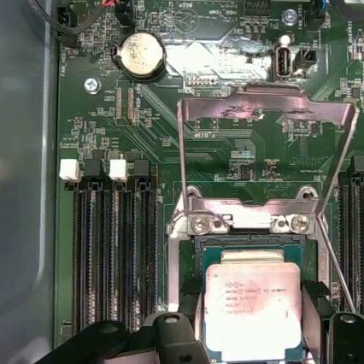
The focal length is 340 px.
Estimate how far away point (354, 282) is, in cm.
16.2
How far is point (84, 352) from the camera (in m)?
0.090
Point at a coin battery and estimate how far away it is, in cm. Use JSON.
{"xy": [140, 54], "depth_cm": 15.7}
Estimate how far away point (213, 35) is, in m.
0.165
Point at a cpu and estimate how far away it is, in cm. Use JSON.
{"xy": [250, 313], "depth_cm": 15.0}
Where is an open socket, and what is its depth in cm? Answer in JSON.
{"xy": [227, 240], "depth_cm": 15.6}
